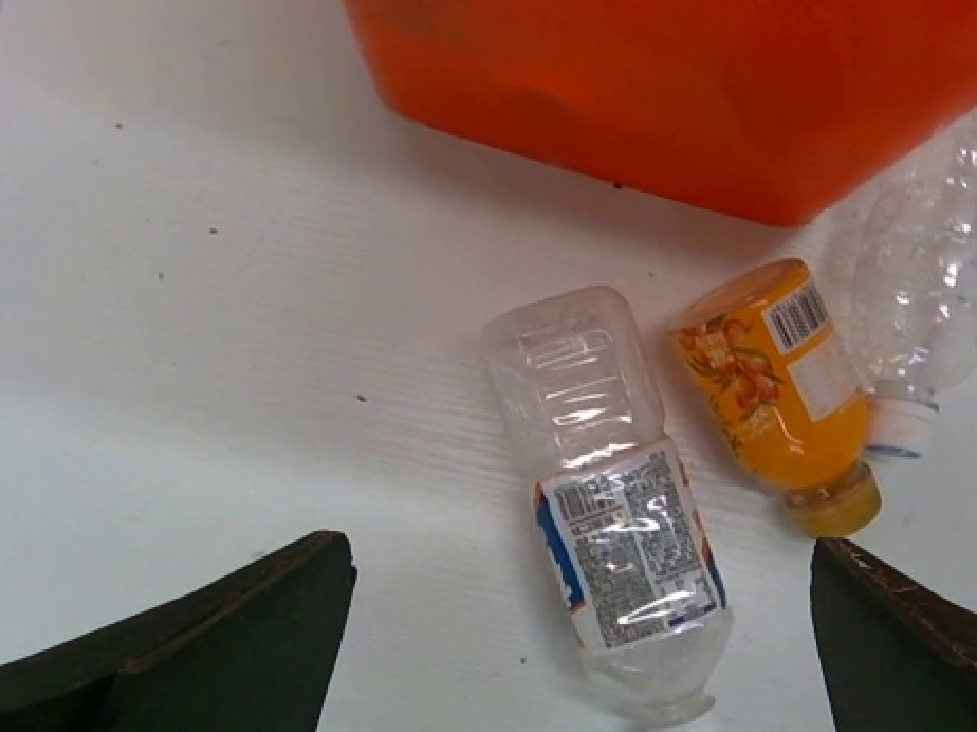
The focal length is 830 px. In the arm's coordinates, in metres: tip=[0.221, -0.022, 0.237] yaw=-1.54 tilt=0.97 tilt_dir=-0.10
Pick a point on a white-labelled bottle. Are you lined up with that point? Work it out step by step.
White-labelled bottle: pixel (925, 276)
Spot straight below the gripper: (505, 537)
Gap right in the image ≈ 0.181 m
Gap up in the image ≈ 0.114 m
Image right, in the arm's axes = (cos(yaw), sin(yaw)) = (cos(-1.54), sin(-1.54)) = (0.031, -1.000)
Image up, in the arm's axes = (-sin(yaw), cos(yaw)) = (1.000, 0.031)
Move = gap right × image right + gap up × image up = 0.181 × (0.031, -1.000) + 0.114 × (1.000, 0.031) = (0.120, -0.177) m
New position = tip + move = (0.221, -0.022) + (0.120, -0.177) = (0.341, -0.199) m
Length of the move = √(0.120² + (-0.177)²) = 0.214 m
Lined up (within 0.02 m)? 0.214 ≥ 0.02, so no
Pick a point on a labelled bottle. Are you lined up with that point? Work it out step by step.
Labelled bottle: pixel (582, 407)
Spot straight below the gripper: (505, 537)
Gap right in the image ≈ 0.027 m
Gap up in the image ≈ 0.051 m
Image right, in the arm's axes = (cos(yaw), sin(yaw)) = (cos(-1.54), sin(-1.54)) = (0.031, -1.000)
Image up, in the arm's axes = (-sin(yaw), cos(yaw)) = (1.000, 0.031)
Move = gap right × image right + gap up × image up = 0.027 × (0.031, -1.000) + 0.051 × (1.000, 0.031) = (0.052, -0.025) m
New position = tip + move = (0.221, -0.022) + (0.052, -0.025) = (0.273, -0.047) m
Length of the move = √(0.052² + (-0.025)²) = 0.058 m
Lined up (within 0.02 m)? 0.058 ≥ 0.02, so no
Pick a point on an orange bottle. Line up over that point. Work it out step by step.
Orange bottle: pixel (760, 348)
Spot straight below the gripper: (505, 537)
Gap right in the image ≈ 0.094 m
Gap up in the image ≈ 0.074 m
Image right, in the arm's axes = (cos(yaw), sin(yaw)) = (cos(-1.54), sin(-1.54)) = (0.031, -1.000)
Image up, in the arm's axes = (-sin(yaw), cos(yaw)) = (1.000, 0.031)
Move = gap right × image right + gap up × image up = 0.094 × (0.031, -1.000) + 0.074 × (1.000, 0.031) = (0.077, -0.092) m
New position = tip + move = (0.221, -0.022) + (0.077, -0.092) = (0.298, -0.114) m
Length of the move = √(0.077² + (-0.092)²) = 0.120 m
Already lined up (within 0.02 m)? 0.120 ≥ 0.02, so no
